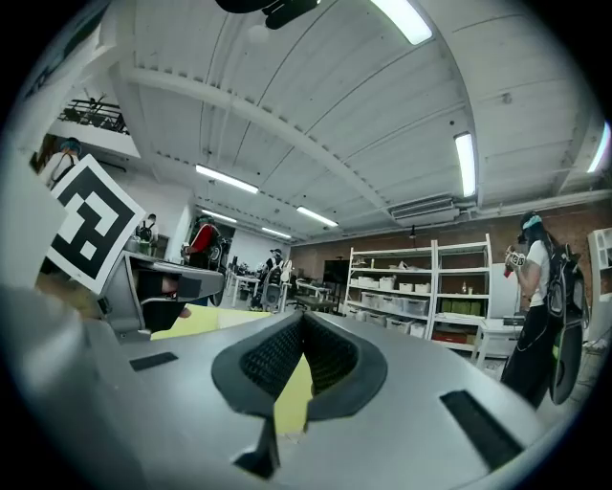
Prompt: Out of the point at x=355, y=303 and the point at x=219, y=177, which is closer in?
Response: the point at x=219, y=177

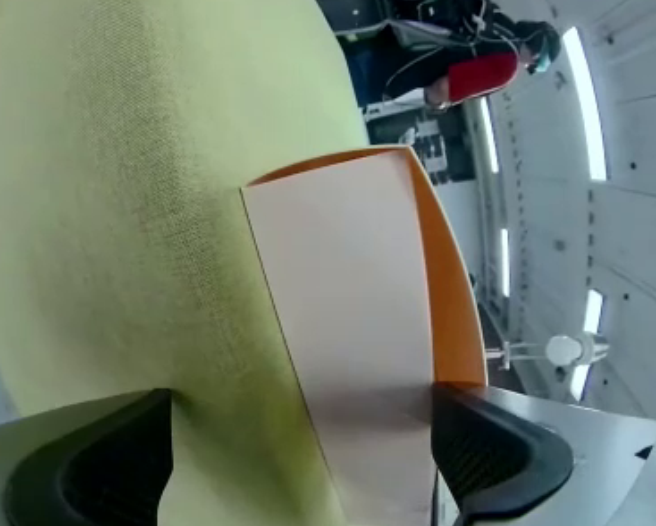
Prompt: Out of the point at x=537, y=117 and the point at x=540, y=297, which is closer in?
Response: the point at x=537, y=117

